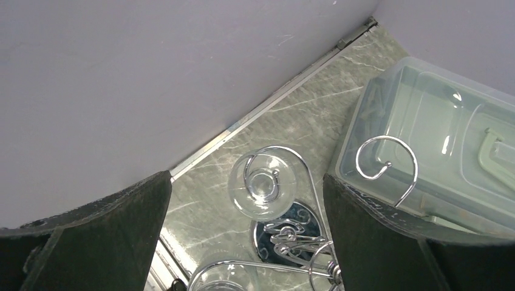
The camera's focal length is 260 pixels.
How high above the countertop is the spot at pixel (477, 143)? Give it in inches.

8.2 inches

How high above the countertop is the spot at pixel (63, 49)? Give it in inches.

15.3 inches

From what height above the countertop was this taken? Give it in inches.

21.9 inches

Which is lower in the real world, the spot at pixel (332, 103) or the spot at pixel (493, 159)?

the spot at pixel (332, 103)

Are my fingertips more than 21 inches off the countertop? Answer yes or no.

no

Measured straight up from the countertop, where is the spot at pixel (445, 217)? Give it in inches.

5.4 inches

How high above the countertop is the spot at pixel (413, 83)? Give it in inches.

8.3 inches

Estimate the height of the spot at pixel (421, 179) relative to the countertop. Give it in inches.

8.0 inches

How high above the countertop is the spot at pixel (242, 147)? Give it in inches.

0.0 inches

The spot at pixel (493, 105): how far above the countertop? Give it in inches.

8.2 inches

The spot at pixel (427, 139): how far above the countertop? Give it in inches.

8.3 inches

